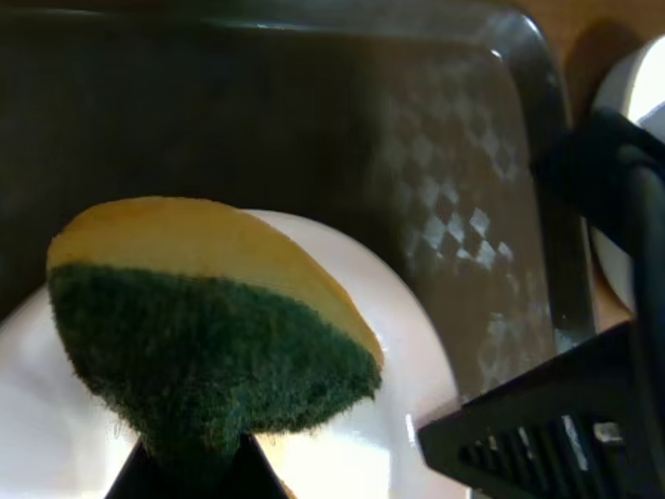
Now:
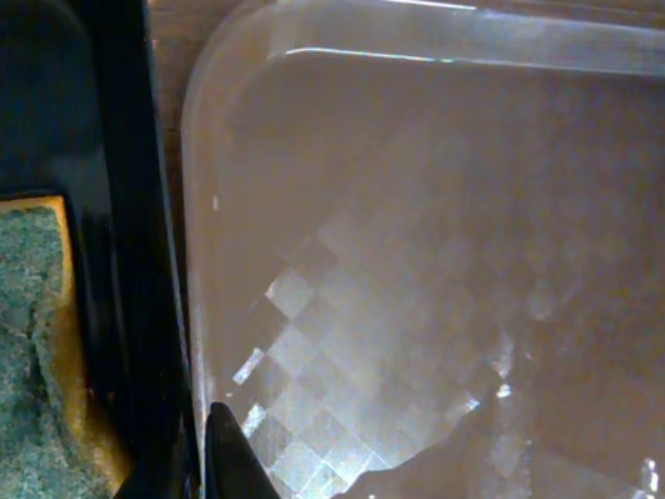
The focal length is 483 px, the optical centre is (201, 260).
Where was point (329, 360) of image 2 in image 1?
out of view
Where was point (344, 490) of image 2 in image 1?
out of view
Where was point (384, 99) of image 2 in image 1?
out of view
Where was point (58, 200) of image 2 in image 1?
out of view
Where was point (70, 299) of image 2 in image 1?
out of view
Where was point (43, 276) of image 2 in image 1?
out of view
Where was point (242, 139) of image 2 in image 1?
out of view
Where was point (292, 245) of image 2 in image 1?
out of view
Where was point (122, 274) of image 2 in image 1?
out of view
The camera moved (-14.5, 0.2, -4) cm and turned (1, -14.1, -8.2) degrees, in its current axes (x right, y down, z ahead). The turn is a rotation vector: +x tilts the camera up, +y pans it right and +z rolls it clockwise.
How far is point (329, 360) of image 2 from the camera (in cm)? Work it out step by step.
Match in image 1: out of view, so can't triangulate
Estimated depth ≈ 15.0 cm
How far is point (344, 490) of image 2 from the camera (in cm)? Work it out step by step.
Match in image 1: out of view, so can't triangulate
Estimated depth ≈ 15.1 cm
